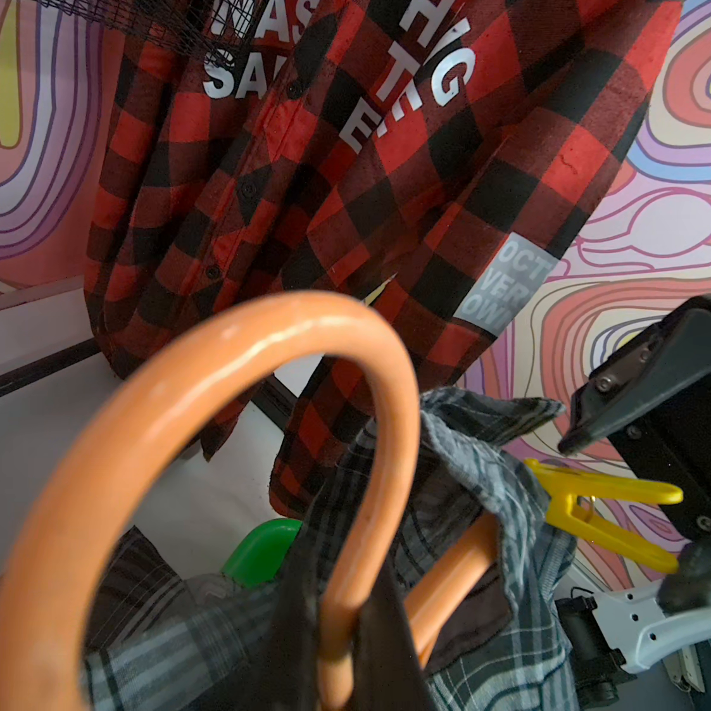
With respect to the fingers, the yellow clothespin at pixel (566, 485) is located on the right.
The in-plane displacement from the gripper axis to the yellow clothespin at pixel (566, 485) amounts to 9.1 cm to the right and 2.8 cm down.
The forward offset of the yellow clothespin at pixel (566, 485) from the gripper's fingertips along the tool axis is 4.9 cm.
